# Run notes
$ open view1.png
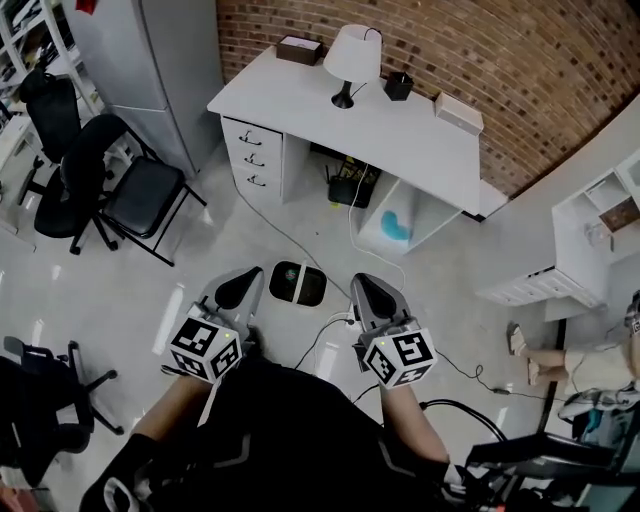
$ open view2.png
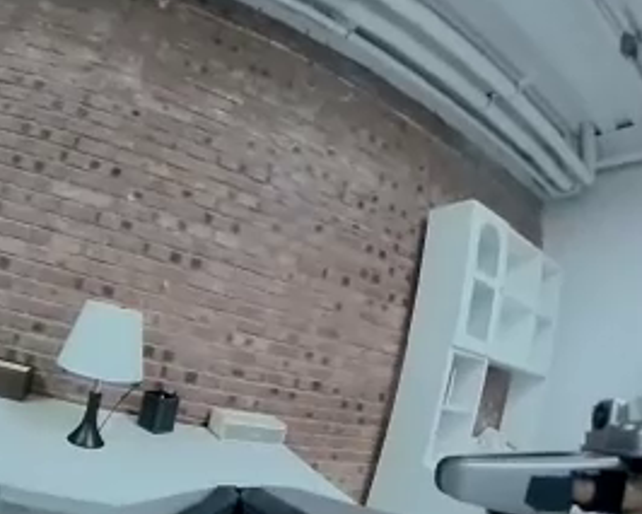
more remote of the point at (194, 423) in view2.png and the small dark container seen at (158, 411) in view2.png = the point at (194, 423) in view2.png
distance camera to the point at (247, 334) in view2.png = 1.33 metres
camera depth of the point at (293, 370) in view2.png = 1.42 metres
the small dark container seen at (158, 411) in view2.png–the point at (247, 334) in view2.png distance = 0.47 metres
